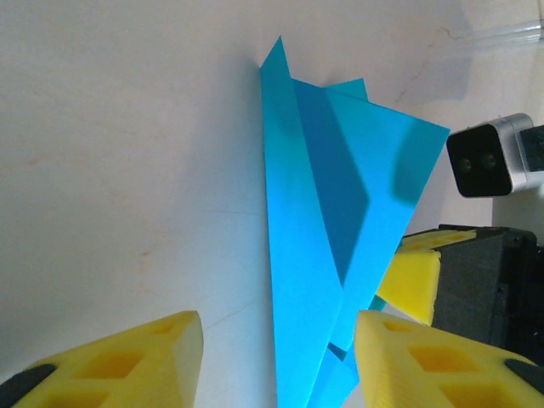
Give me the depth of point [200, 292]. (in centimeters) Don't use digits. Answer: thirteen centimetres
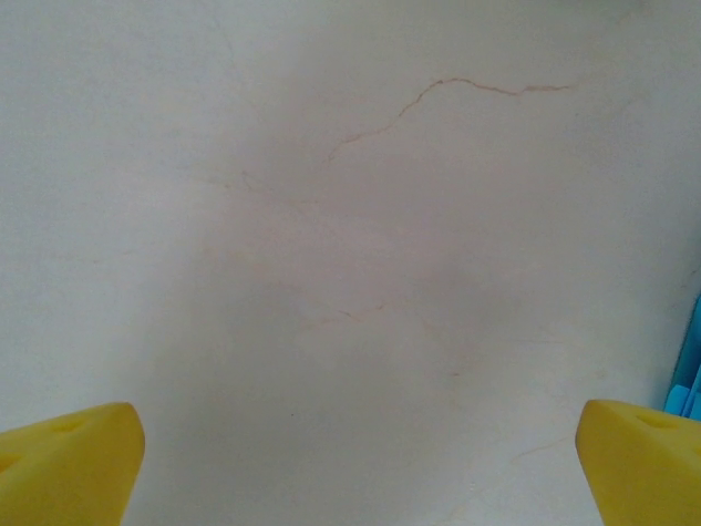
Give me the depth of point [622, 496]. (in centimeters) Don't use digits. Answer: eight centimetres
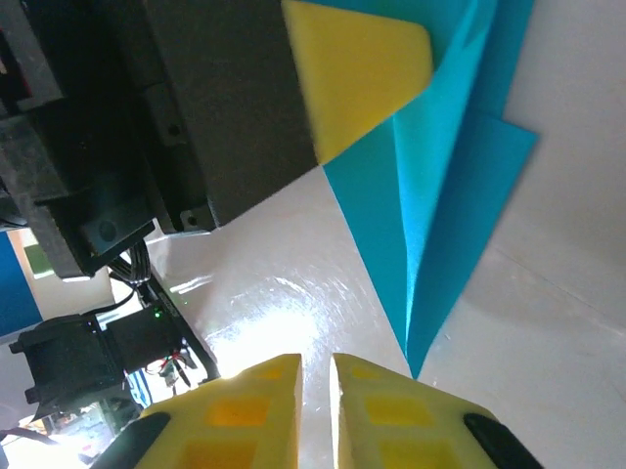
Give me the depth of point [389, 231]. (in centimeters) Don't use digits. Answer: fifteen centimetres
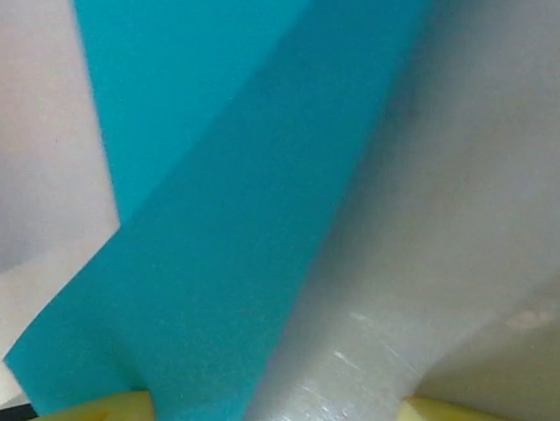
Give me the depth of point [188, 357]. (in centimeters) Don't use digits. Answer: ten centimetres
